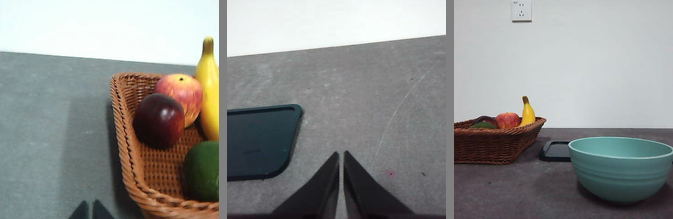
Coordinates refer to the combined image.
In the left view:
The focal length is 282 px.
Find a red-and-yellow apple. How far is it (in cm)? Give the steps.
Position in the image: (180, 94)
Opposite edges: (167, 75), (198, 113)
Size in pixels = sqrt((198 - 167)^2 + (113 - 75)^2) = 49 px
True size: about 6.7 cm
Depth = focal length * true size / size in pixels = 282 * 6.7 / 49 = 38.6 cm
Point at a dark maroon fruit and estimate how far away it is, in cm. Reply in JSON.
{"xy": [159, 120], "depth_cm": 33.1}
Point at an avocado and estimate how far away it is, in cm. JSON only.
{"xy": [216, 172], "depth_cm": 25.2}
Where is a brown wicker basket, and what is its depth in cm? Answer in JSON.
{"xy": [136, 172], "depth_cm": 23.0}
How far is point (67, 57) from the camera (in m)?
0.687
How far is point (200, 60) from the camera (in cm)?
40.6
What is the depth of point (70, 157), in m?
0.344
